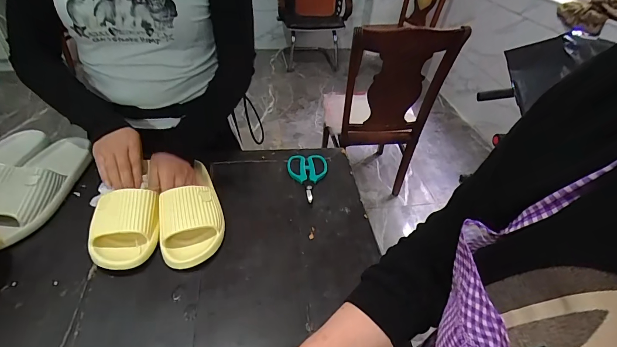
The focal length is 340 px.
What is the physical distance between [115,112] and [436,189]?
191.3 centimetres

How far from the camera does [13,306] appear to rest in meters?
0.460

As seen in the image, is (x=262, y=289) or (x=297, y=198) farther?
(x=297, y=198)

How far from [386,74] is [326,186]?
85.9cm

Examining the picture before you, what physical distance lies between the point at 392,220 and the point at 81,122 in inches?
62.02

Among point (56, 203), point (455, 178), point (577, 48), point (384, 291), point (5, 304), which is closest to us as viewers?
point (384, 291)

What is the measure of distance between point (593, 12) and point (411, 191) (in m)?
1.286

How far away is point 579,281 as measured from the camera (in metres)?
0.175

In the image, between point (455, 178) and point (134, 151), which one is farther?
point (455, 178)

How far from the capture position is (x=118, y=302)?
0.473 m

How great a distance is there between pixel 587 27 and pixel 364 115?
123.9 cm

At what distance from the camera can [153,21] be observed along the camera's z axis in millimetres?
587

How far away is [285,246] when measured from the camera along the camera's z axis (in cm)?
56.2

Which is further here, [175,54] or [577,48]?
[577,48]

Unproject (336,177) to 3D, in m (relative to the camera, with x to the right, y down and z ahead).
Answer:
(0.059, 0.009, 0.708)

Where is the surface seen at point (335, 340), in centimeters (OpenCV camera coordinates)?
(2.6, 16.1, 32.7)

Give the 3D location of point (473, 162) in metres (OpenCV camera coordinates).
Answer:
(1.165, -0.076, 2.382)

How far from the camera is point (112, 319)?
0.455 metres

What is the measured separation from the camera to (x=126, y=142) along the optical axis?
0.620m

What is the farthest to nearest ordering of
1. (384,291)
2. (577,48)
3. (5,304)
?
(577,48) → (5,304) → (384,291)

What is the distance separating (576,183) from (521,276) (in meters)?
0.063

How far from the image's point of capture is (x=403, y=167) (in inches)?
73.59

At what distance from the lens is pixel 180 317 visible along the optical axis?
0.461 meters
